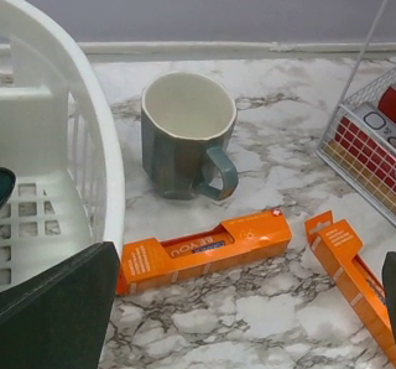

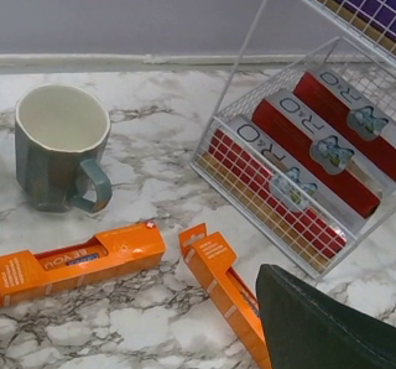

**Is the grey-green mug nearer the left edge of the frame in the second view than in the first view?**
yes

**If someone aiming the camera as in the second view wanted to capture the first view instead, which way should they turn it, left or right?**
left

